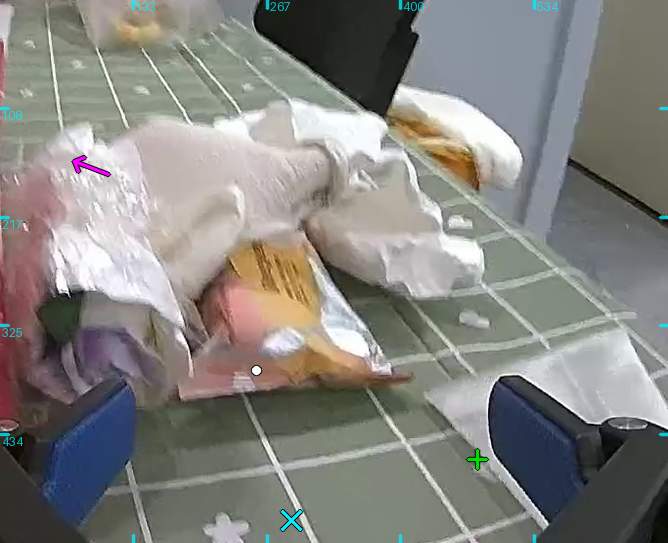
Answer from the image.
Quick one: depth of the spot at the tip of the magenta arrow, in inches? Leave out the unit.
9.1

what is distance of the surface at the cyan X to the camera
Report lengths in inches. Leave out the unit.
8.5

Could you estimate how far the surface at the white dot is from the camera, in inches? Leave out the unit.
9.9

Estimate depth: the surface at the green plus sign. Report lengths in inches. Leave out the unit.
9.9

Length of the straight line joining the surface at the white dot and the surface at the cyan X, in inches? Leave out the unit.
2.2

